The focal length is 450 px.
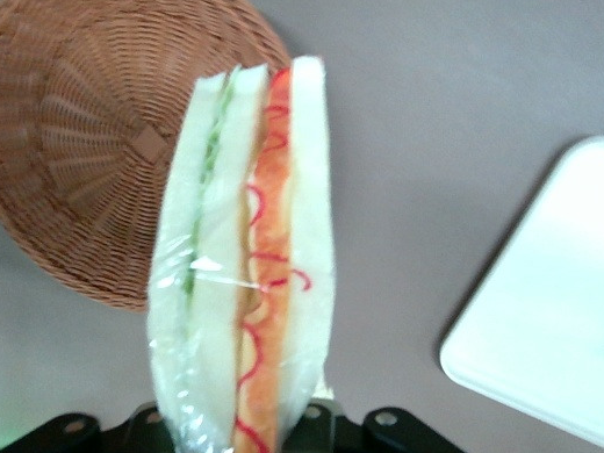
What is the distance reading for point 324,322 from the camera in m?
0.12

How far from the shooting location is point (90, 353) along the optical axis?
0.50 meters

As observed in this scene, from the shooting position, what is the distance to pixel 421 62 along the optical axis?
1.227 feet

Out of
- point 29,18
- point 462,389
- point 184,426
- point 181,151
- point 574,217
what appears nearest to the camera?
point 184,426

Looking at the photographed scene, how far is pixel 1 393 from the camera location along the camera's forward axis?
1.729ft

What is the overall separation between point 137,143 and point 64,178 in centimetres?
8.4

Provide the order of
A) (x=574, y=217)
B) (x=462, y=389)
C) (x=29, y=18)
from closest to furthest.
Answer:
(x=29, y=18)
(x=574, y=217)
(x=462, y=389)

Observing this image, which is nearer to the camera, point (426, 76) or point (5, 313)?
point (426, 76)

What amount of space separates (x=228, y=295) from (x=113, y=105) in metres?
0.34

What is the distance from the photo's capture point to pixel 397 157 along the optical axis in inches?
15.76

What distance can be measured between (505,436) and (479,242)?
22.8cm

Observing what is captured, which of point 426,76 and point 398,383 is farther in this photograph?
point 398,383

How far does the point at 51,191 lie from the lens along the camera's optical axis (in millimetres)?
423

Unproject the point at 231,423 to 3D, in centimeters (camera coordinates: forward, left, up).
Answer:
(10.4, 1.6, -4.5)

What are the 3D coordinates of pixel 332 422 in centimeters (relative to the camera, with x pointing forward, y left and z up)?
(11.2, -0.8, -4.9)

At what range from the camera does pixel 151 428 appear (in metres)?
0.11

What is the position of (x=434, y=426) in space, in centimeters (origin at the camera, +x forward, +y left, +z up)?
(48.6, -14.5, -21.8)

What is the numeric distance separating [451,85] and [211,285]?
33.0cm

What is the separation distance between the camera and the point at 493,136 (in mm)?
387

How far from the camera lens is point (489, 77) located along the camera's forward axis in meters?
0.37

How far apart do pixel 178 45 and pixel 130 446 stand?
1.131 ft

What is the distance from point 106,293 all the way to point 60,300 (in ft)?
0.36
